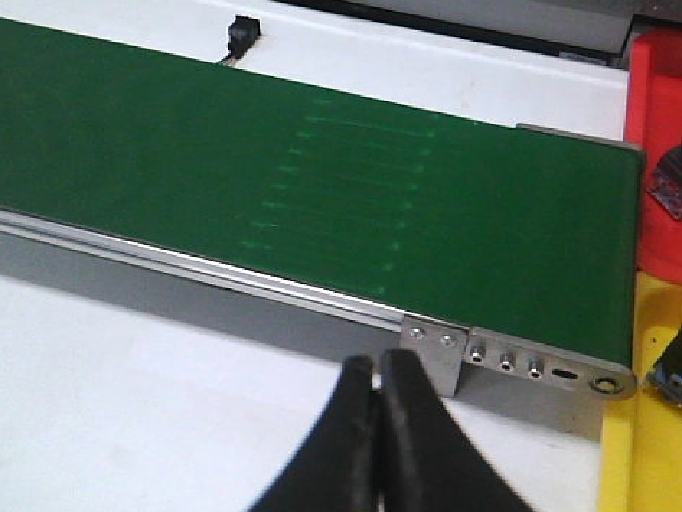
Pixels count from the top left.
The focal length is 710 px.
What depth does the camera see point column 627, row 283 at? Use mm. Number only.
=> 358
Between point column 185, row 209 and point column 627, row 283, how far is it? Use mm. Number only.
=> 236
What distance is point column 590, row 411 from the camera at? Use mm. Number only.
=> 392
point column 204, row 95 vs point column 555, row 228, which is further away
=> point column 204, row 95
